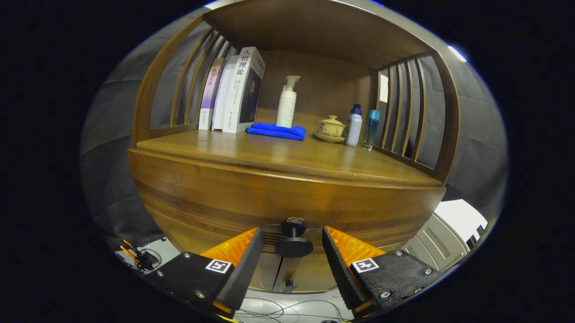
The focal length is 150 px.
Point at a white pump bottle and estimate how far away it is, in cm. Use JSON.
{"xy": [286, 108], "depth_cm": 35.0}
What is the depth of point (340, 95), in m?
0.42
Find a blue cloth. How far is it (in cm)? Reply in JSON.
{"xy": [266, 129], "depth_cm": 33.1}
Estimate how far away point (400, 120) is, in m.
0.30
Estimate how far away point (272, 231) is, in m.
0.15
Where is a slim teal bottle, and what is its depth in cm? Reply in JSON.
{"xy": [374, 113], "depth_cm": 35.6}
